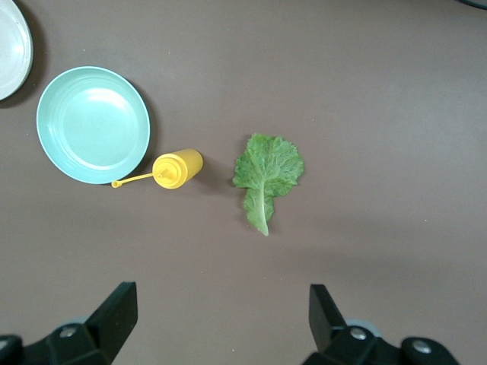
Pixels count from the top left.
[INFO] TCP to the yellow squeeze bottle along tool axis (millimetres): 224
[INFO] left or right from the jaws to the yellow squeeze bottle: left
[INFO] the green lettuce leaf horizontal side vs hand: right
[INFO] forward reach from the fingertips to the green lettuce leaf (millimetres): 351
